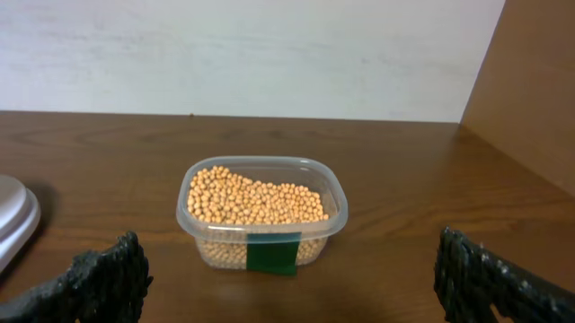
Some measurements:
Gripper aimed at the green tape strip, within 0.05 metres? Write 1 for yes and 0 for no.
0
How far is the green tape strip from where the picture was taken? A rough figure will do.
0.27 metres
